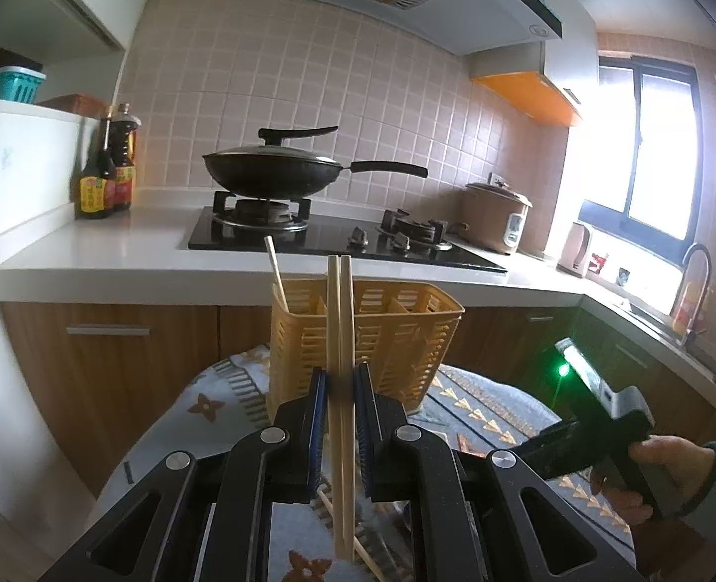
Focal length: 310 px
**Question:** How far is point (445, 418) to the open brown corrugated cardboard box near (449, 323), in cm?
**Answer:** can't see any open brown corrugated cardboard box

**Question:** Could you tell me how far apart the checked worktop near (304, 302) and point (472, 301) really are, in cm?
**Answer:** not in the image

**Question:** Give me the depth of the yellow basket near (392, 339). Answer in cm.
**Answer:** 27.6 centimetres

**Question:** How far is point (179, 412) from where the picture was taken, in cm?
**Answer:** 26.9 centimetres

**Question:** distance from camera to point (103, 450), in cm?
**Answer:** 38.6 centimetres

